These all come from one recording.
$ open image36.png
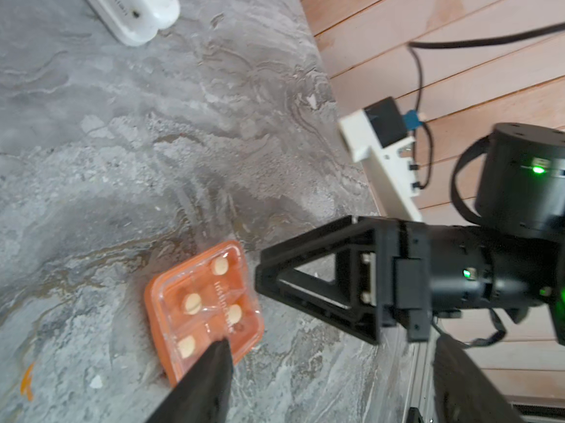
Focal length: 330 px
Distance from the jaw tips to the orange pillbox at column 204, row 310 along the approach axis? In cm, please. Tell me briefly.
8.0 cm from the fingertips.
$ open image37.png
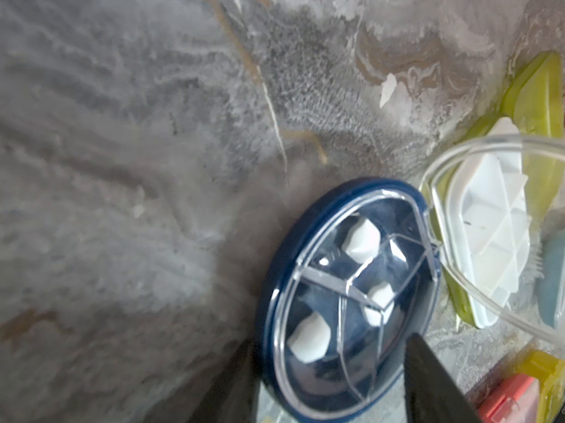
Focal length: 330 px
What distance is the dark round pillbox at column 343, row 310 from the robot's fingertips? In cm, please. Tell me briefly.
Roughly 1.3 cm.
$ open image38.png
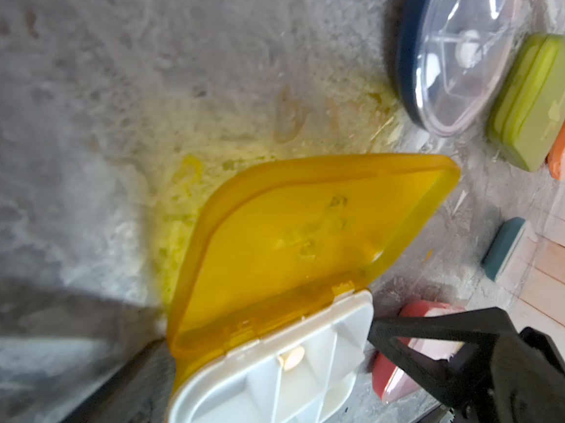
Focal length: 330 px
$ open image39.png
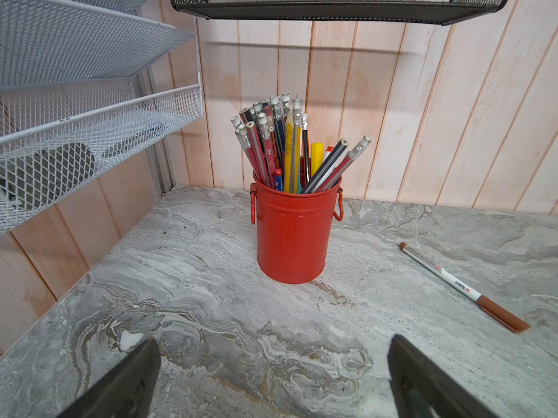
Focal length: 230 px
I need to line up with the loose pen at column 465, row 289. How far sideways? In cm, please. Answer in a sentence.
That's 21.9 cm right.
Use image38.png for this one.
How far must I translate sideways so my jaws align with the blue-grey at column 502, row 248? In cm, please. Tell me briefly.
Should be 16.6 cm right.
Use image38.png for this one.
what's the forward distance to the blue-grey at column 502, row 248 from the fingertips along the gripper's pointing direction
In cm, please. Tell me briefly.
Close to 18.7 cm.
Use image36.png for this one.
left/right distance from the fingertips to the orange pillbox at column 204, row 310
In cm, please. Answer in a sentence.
My estimate is 7.8 cm left.
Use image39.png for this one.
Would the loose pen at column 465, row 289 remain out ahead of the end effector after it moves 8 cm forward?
yes
